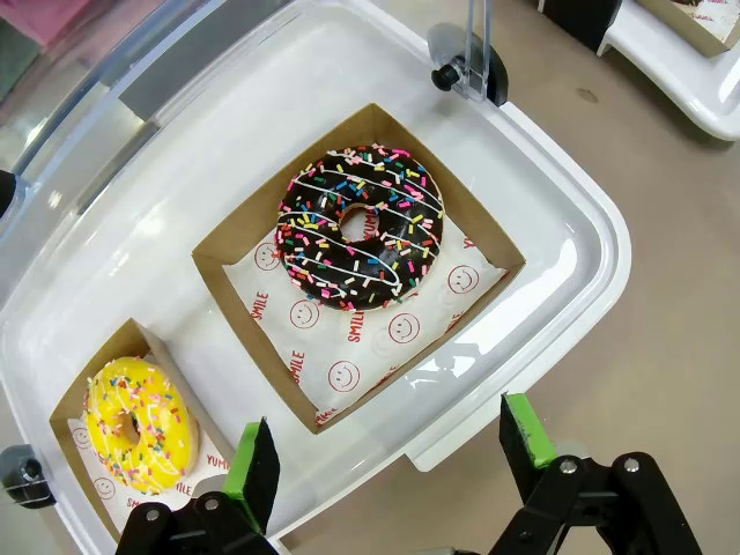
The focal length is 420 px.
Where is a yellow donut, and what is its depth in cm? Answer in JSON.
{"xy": [147, 450], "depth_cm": 21.8}
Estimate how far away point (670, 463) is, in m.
0.20
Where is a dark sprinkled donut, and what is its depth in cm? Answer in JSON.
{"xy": [363, 274], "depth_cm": 20.9}
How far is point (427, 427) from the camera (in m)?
0.21
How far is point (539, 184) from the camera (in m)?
0.23
